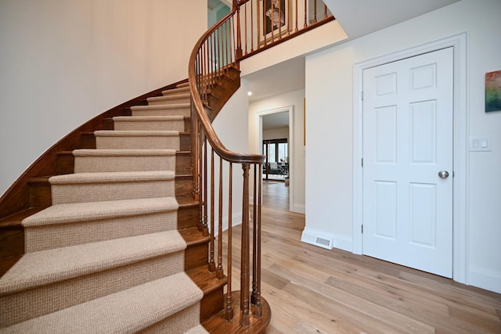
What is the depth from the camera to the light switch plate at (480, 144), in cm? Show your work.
Edges: (469, 143), (491, 143)
True size across the line of sight: about 18.0 cm
Size in the image = 491 - 469 = 22 px
Focal length: about 200 px
Distance from the camera = focal length * true size / size in the image = 200 * 18.0 / 22 = 163.6 cm
